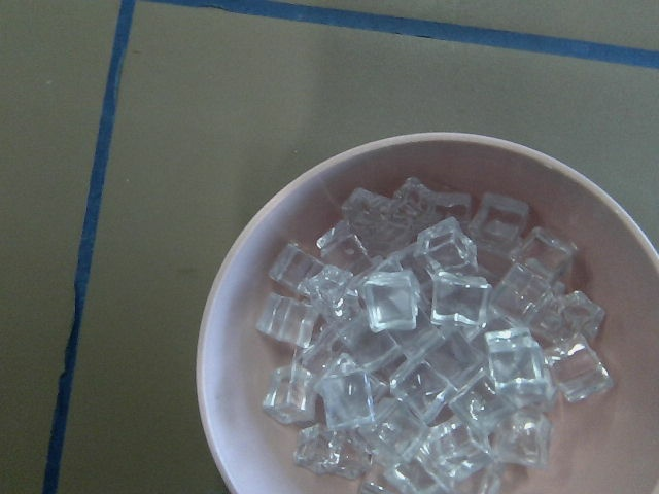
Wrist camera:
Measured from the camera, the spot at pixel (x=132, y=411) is 0.314 m away.
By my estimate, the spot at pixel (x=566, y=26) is 0.280 m from the camera.
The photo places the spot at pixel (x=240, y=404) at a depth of 0.235 m.
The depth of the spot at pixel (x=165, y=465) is 0.313 m.
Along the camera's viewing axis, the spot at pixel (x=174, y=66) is 0.306 m out.
